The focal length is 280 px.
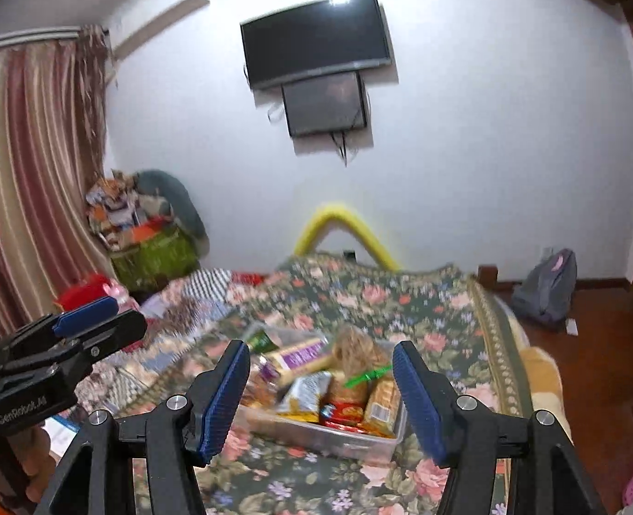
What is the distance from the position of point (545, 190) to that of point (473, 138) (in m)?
0.51

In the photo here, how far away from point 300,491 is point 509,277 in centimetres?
166.0

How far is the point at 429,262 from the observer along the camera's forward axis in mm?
1520

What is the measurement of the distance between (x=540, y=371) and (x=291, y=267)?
25.50 inches

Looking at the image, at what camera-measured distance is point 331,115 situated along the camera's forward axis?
1254mm

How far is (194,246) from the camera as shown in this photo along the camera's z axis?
1.86 m

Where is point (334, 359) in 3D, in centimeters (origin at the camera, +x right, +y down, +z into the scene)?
(2.4, 13.1, 35.0)

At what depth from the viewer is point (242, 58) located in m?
1.28

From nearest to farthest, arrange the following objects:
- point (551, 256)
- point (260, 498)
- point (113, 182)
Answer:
point (260, 498), point (551, 256), point (113, 182)

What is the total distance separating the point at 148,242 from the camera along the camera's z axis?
1.45 meters

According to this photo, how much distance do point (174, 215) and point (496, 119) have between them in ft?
6.29

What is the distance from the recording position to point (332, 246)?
162.3cm

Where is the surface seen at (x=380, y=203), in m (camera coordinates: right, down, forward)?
(0.332, -0.287, 1.456)

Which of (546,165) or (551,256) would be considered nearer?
(546,165)

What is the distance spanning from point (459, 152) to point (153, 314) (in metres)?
1.60

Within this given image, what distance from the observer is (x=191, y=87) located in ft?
4.61

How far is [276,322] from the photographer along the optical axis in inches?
22.50

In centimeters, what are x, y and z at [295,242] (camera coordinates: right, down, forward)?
(-12.2, -8.6, 167.5)

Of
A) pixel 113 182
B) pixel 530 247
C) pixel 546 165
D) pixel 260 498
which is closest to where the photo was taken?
pixel 260 498

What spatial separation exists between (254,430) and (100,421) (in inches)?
13.16

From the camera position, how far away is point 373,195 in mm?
1447

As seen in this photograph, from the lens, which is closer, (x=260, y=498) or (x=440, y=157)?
(x=260, y=498)

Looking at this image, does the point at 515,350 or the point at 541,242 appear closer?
the point at 515,350
